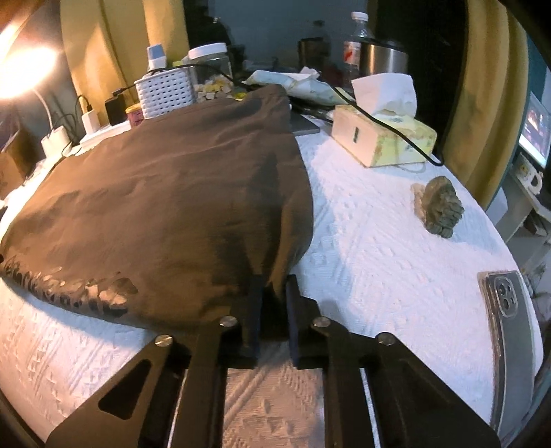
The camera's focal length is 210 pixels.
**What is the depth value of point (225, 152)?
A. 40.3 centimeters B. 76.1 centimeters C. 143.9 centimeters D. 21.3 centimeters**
D

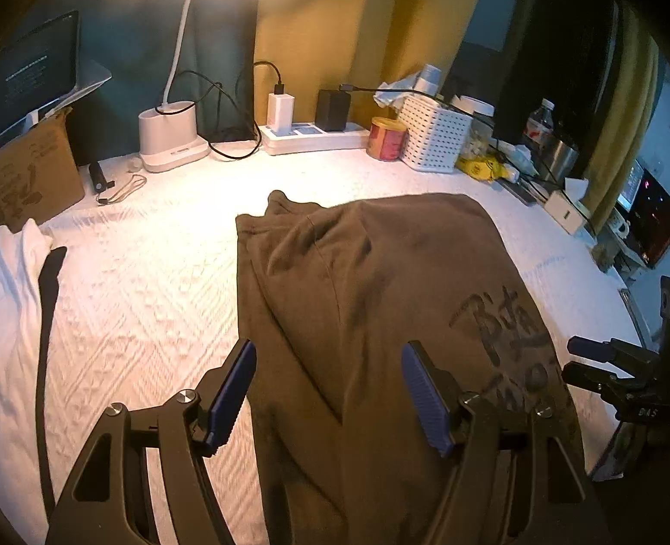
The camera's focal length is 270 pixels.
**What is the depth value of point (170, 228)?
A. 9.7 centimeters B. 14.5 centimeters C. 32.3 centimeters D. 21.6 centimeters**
D

